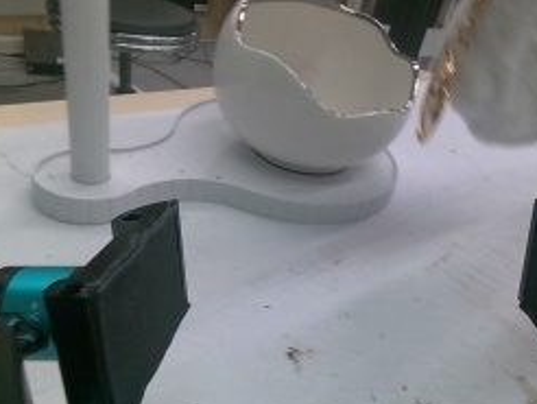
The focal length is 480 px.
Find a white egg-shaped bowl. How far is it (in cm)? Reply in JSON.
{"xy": [293, 42], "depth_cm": 35.0}
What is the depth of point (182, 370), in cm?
19.2
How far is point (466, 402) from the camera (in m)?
0.212
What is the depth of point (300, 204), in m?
0.294
